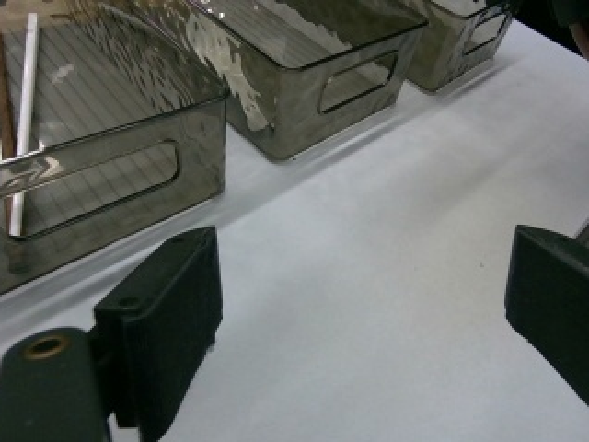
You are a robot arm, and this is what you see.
Looking at this photo, what's the depth of point (440,350)? Round it. about 22 cm
Next: point (359,100) or point (433,374), which is closer to the camera? point (433,374)
What's the z-distance of point (324,150) from the camera? Round it. about 31 cm
Which is the far one, point (234,50) or point (547,365)? point (234,50)
